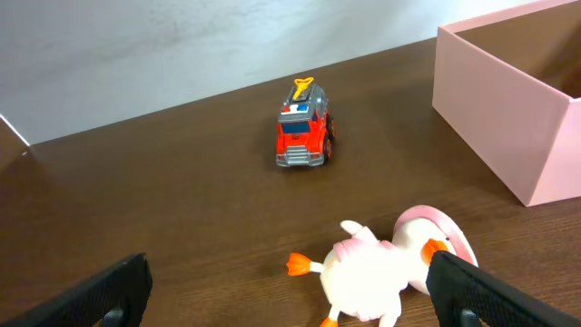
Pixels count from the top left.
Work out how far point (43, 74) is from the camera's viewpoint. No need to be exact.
56 centimetres

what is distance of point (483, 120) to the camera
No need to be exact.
28 centimetres

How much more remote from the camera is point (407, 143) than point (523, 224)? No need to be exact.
11 centimetres

